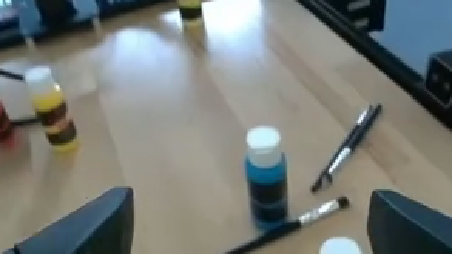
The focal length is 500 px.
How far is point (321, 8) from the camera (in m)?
0.73
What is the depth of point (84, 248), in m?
0.08
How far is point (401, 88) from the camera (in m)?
0.57
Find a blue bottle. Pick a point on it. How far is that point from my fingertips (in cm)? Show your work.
Where the fingertips would meet: pixel (249, 210), depth ≈ 11.0 cm
Blue bottle: pixel (266, 163), depth ≈ 39.6 cm
Forward = object depth − fingertip depth = 39.6 − 11.0 = 28.6 cm
Right of the fingertips ≈ 3.9 cm
Down from the fingertips ≈ 1.3 cm
Straight-line distance = √(forward² + right² + down²) = √(28.6² + 3.9² + 1.3²) = 28.9 cm
